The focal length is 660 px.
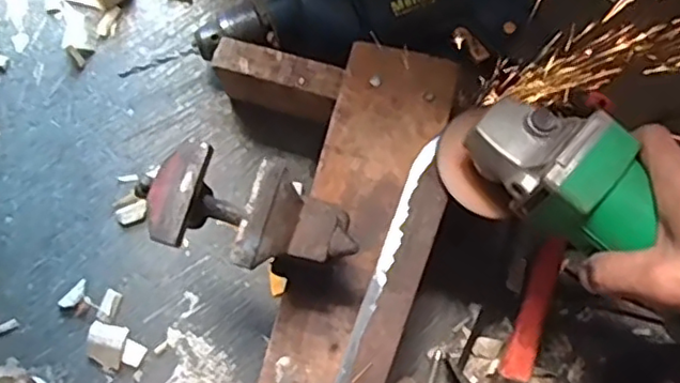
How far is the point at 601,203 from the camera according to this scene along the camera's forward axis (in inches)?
15.15

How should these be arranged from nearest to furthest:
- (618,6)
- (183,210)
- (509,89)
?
1. (183,210)
2. (509,89)
3. (618,6)

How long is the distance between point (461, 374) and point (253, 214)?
0.823 feet

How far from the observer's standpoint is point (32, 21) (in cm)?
58.9

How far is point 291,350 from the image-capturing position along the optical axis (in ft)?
1.426

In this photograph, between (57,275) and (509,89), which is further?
(57,275)

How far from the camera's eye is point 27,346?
21.20 inches

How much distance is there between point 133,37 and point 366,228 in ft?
0.967

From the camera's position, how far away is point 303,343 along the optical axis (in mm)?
435

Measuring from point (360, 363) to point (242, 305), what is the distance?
15.3cm

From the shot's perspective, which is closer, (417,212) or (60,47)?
(417,212)

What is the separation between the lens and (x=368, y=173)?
455mm

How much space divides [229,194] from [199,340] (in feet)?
0.411

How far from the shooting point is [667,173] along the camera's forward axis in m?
0.367

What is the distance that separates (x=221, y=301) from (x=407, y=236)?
0.186 metres

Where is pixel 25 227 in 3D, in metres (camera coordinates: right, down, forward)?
(-0.264, 0.030, 0.555)

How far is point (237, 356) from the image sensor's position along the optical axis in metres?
0.540

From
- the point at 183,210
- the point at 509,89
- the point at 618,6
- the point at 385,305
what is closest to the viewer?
the point at 183,210

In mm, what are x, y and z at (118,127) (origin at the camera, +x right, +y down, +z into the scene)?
(-192, -55, 574)

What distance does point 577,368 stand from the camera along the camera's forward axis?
1.763 feet

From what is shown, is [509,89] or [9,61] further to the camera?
[9,61]

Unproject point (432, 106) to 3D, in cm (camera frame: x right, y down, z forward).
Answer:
(6.5, -6.0, 46.5)

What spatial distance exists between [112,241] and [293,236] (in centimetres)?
23.2
